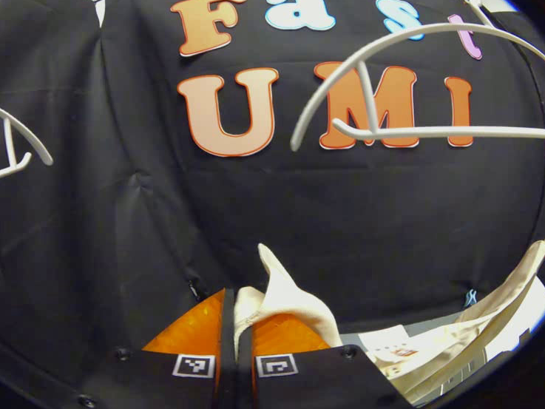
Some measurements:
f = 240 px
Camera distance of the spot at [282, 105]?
680 millimetres
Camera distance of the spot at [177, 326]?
92 millimetres
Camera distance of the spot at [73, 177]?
517 millimetres
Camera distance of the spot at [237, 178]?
810 millimetres
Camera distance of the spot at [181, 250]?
949 millimetres
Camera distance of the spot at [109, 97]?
645 millimetres
